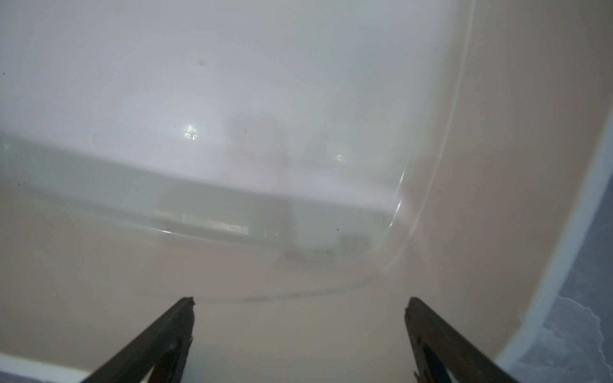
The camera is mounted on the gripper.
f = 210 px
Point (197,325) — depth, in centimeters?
13.3 centimeters from the camera.
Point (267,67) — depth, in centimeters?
14.2 centimeters from the camera.
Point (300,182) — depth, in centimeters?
15.4 centimeters from the camera.
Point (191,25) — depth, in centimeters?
13.8 centimeters from the camera.
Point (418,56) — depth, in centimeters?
13.9 centimeters from the camera.
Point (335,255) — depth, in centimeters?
16.4 centimeters from the camera.
